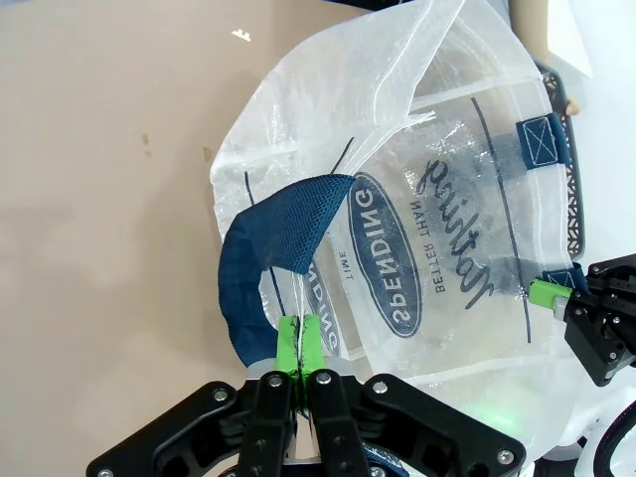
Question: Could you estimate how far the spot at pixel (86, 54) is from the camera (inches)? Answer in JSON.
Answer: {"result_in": 9.7}

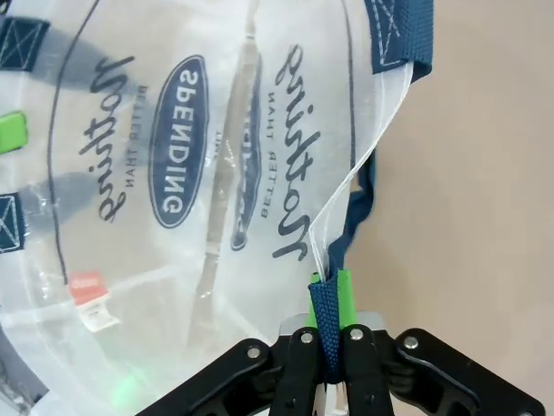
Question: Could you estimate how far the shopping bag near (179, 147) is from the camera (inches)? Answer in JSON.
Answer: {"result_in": 7.3}

